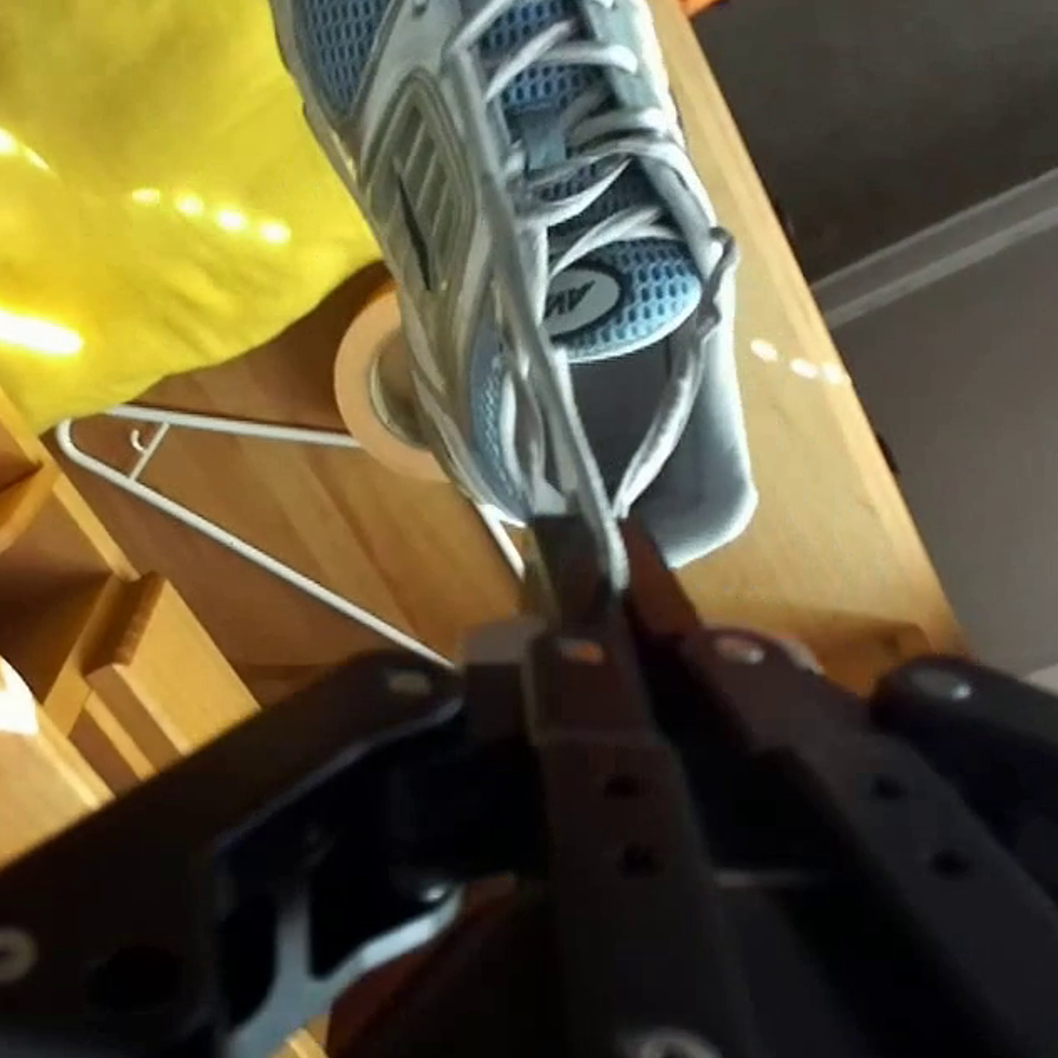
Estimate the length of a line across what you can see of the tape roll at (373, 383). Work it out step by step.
Actual span ≈ 9.4 cm
Opposite edges: (356, 315), (401, 475)
Span in the image = √((401 - 356)² + (475 - 315)²) = 166 px
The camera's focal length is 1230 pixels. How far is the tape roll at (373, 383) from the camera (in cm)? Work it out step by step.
Distance from the camera = focal length × actual span / span in the image = 1230 × 9.4 / 166 = 69.7 cm
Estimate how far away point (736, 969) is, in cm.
7.5
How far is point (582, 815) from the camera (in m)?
0.094
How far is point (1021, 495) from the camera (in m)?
0.953
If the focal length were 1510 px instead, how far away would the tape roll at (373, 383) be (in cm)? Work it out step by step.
Distance from the camera = focal length × actual span / span in the image = 1510 × 9.4 / 166 = 85.5 cm
